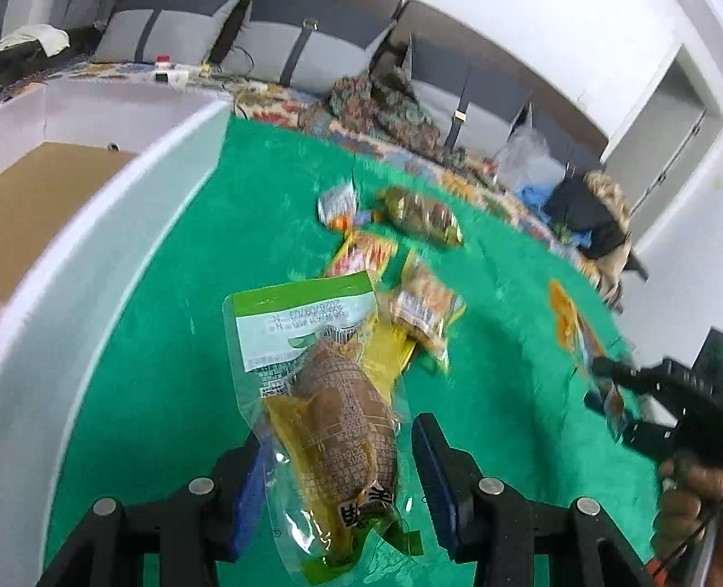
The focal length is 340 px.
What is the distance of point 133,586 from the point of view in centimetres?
4.1

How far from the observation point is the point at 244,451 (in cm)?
8.7

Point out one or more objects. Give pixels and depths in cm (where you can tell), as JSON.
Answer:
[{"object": "green cloth", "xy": [164, 374], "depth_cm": 19.9}, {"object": "grey sofa", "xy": [317, 37]}, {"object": "white-walled box", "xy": [64, 263], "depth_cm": 11.9}, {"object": "yellow packet", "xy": [568, 324]}, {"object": "green-and-white clear packet", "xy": [335, 413]}]

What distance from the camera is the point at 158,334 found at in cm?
21.7

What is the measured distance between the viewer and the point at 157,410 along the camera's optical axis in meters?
0.182

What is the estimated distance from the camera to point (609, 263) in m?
1.188

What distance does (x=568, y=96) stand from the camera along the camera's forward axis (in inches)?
49.35

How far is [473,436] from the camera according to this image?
274mm

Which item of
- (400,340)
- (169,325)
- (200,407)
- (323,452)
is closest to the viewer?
(323,452)

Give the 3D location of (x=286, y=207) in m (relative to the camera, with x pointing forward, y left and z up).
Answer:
(0.390, 0.088, 0.104)

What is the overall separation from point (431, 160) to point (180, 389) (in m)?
1.033

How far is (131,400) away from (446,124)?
1.354 m

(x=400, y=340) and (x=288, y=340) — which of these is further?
(x=400, y=340)

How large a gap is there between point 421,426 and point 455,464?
2.1cm

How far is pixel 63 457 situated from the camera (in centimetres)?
12.8

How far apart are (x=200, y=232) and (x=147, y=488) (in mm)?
238

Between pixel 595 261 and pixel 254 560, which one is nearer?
pixel 254 560

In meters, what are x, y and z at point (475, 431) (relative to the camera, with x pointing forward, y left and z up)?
(0.279, -0.105, -0.122)
